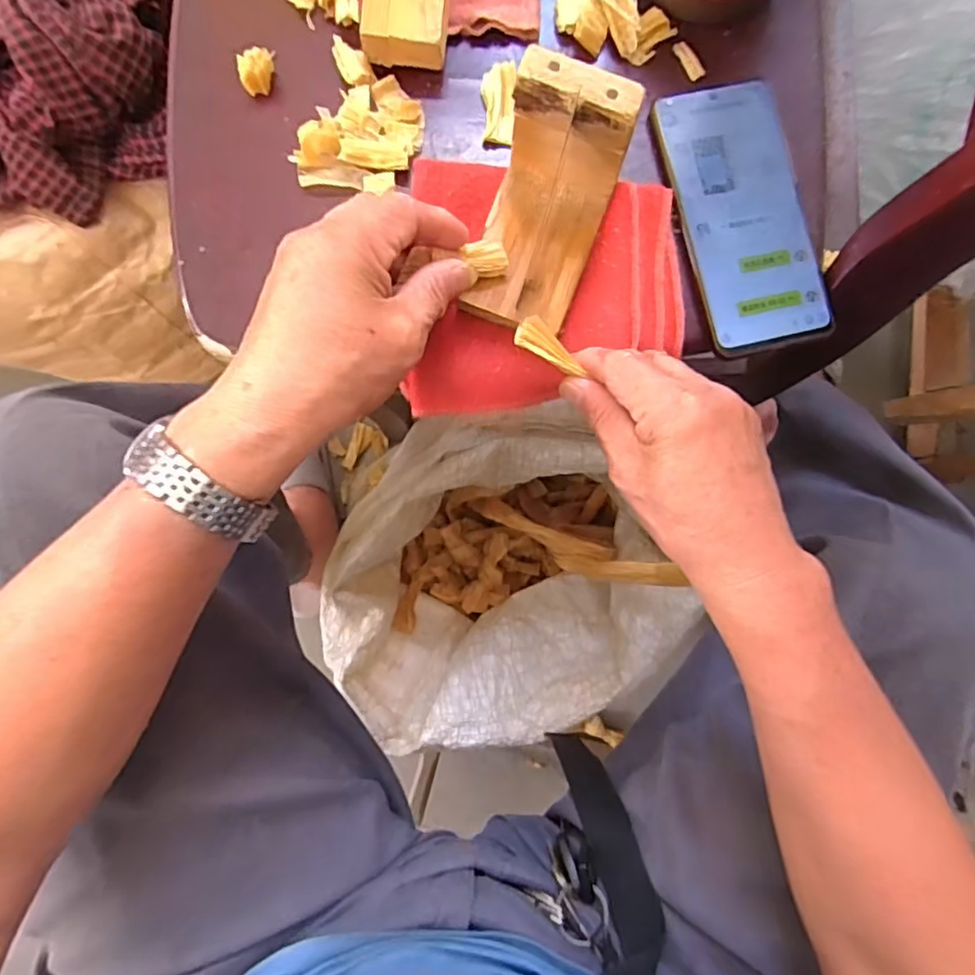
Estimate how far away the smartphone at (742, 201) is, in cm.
35.7
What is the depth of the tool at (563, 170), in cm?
30.6
